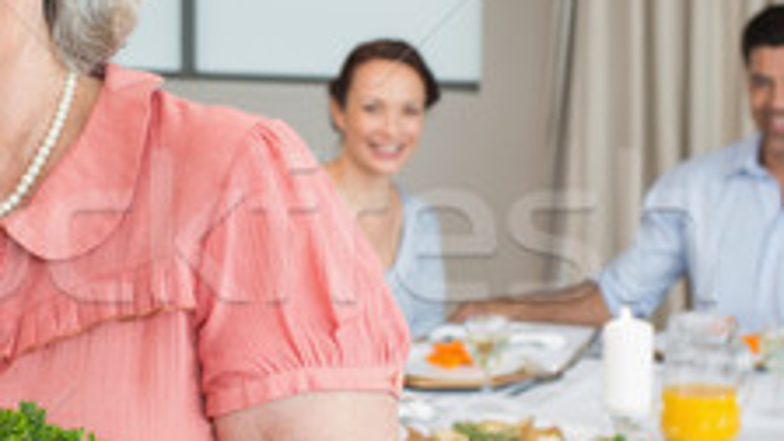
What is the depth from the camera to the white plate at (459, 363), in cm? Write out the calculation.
Edge pixels: (404, 375), (533, 375)
Physical span parallel to the image plane ≈ 28.6 cm
Span in pixels = 533 - 404 = 129 px
Focal length ≈ 1750 px
Distance from the camera = focal length * physical span / span in pixels = 1750 * 28.6 / 129 = 388.0 cm
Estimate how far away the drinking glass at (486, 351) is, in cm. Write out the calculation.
Edge pixels: (487, 317), (487, 387)
Physical span parallel to the image plane ≈ 15.4 cm
Span in pixels = 387 - 317 = 70 px
Distance from the camera = focal length * physical span / span in pixels = 1750 * 15.4 / 70 = 385.0 cm
